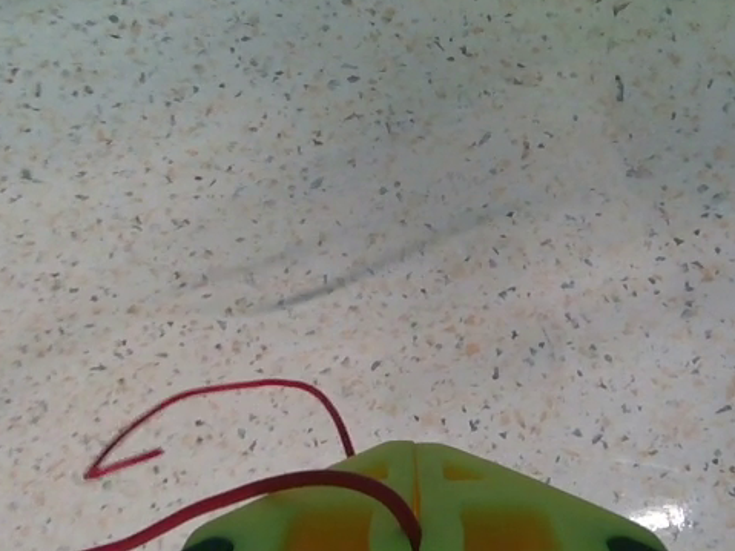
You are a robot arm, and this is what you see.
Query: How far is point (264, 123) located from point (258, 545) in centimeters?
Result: 14.8 centimetres
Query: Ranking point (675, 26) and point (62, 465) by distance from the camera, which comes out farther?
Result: Point (62, 465)
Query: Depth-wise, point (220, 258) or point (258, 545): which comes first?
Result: Point (258, 545)
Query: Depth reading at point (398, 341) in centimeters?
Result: 18.5 centimetres
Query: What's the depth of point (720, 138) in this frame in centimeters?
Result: 16.6 centimetres
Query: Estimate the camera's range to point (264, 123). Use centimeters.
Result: 19.0 centimetres
